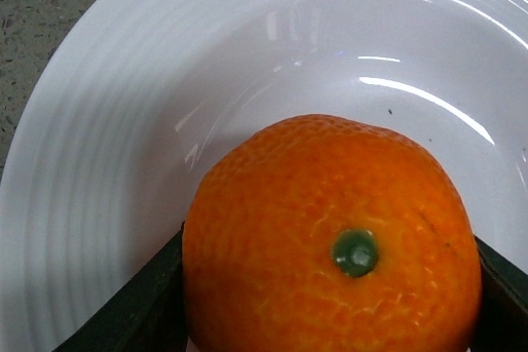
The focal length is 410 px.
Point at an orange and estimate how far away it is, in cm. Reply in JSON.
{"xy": [302, 337], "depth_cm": 6.9}
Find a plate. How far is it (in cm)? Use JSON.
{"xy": [427, 31], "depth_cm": 14.8}
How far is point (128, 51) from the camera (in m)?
0.12
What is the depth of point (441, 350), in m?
0.07
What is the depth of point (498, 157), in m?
0.15
